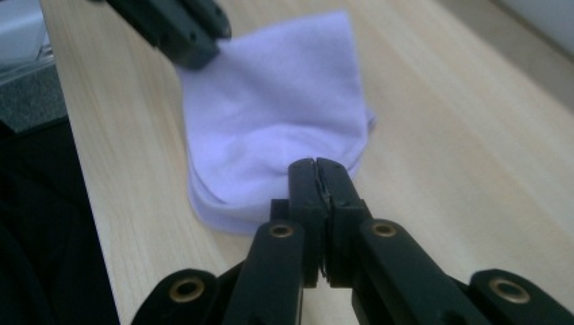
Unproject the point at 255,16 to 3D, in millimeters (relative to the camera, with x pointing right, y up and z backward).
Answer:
(-21, 97, -195)

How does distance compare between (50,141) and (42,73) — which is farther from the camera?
(42,73)

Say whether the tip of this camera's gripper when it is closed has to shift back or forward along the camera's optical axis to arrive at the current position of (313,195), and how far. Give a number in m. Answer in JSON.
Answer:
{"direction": "back", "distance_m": 0.034}

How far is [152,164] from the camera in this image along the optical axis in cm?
15.2

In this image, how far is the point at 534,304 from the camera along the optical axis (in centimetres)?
5.0

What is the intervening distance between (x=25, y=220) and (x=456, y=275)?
11.76 inches

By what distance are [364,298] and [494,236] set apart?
0.336 feet

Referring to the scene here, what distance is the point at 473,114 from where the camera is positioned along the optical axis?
15.9 cm

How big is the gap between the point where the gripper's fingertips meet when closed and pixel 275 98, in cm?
3.7

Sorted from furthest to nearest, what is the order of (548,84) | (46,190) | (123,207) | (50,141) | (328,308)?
(50,141) > (46,190) > (548,84) > (123,207) > (328,308)

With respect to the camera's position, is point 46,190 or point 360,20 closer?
point 360,20

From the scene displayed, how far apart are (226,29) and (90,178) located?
0.336 feet

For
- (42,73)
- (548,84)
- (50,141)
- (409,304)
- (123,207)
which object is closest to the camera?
(409,304)

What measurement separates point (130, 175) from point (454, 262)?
15.9 centimetres

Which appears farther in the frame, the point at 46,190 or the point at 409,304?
the point at 46,190

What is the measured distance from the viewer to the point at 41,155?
0.301 metres

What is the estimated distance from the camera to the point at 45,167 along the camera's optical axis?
0.286 meters

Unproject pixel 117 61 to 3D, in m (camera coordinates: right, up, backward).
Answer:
(-0.105, 0.063, -0.182)

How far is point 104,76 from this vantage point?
0.582 feet

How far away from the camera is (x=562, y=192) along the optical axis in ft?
0.456

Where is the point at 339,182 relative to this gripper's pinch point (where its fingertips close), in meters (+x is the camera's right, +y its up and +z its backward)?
(0.006, 0.001, 0.029)

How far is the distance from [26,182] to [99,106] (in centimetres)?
16.1

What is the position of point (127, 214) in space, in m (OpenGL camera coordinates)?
(-0.077, -0.025, -0.141)

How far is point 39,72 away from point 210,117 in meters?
1.223

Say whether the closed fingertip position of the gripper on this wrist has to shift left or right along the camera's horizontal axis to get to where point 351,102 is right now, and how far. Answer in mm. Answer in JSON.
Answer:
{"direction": "right", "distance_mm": 20}

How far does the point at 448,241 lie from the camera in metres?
0.131

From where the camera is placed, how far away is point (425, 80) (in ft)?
0.555
